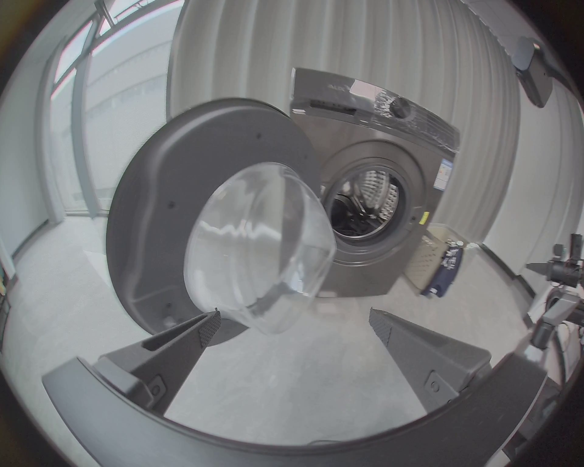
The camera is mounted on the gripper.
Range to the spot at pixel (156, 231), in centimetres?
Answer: 11.7 cm.
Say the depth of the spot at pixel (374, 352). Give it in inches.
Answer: 19.9 in.
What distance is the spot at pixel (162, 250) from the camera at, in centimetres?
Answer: 12.8 cm.
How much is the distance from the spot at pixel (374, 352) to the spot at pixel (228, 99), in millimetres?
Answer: 851 mm.
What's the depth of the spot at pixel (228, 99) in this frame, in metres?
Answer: 0.140 m.
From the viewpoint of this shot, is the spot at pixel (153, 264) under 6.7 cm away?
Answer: No.
